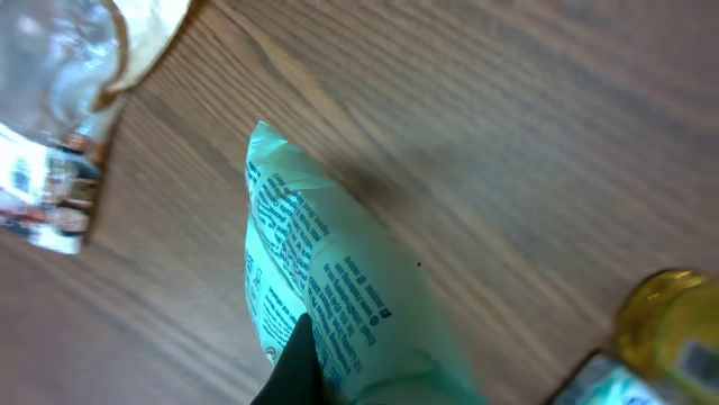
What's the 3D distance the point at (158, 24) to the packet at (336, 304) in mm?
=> Roughly 215 mm
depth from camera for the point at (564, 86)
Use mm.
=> Roughly 196 mm
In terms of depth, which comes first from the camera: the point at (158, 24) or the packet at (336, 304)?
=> The packet at (336, 304)
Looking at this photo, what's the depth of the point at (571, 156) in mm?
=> Roughly 197 mm
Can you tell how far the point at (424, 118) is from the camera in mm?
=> Roughly 207 mm
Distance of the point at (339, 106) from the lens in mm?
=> Roughly 214 mm
